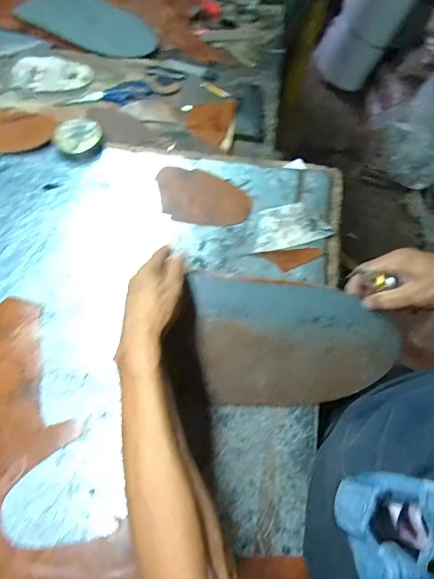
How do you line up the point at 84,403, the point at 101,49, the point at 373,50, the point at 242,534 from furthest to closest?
the point at 373,50 > the point at 101,49 > the point at 84,403 > the point at 242,534

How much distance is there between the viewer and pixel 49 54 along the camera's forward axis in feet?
2.716

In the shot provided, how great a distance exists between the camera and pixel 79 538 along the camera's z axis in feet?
1.429

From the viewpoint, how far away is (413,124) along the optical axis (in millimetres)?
1588

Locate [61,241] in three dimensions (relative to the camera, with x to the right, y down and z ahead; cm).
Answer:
(-22.8, -7.0, 59.1)

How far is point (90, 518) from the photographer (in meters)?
0.445

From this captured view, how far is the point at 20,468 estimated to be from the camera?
1.510 feet

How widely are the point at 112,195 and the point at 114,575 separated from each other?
49.2 centimetres

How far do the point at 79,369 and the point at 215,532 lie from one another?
0.292 metres

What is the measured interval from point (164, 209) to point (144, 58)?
0.423 meters

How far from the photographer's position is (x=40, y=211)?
61.7 cm

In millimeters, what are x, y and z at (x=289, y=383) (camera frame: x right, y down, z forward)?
(89, 115, 496)

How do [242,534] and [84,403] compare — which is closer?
[242,534]

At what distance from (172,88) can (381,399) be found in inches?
26.55

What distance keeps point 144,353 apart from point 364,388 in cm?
27.5

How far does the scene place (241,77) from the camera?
82.9cm

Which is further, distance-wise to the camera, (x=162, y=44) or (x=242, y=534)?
(x=162, y=44)

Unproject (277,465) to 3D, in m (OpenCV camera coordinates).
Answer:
(0.071, 0.206, 0.472)

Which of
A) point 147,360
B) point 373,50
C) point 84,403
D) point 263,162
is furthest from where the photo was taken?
point 373,50

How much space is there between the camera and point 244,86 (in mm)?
811

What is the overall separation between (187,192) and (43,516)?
472 millimetres

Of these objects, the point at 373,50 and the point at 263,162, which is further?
the point at 373,50

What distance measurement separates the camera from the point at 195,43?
0.893m
